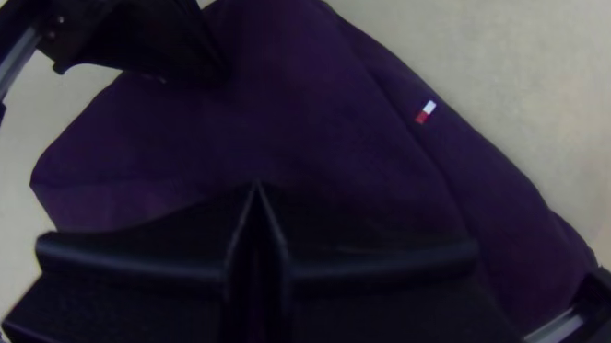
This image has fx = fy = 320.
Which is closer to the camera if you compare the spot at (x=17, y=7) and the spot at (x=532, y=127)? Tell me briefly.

The closer one is the spot at (x=17, y=7).

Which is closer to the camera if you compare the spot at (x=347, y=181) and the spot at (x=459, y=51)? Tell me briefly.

The closer one is the spot at (x=347, y=181).

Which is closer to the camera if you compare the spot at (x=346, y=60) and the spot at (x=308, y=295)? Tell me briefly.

The closer one is the spot at (x=308, y=295).

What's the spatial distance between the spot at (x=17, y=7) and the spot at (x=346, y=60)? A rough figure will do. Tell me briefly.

It comes to 5 in.

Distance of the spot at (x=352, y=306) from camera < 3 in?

Yes

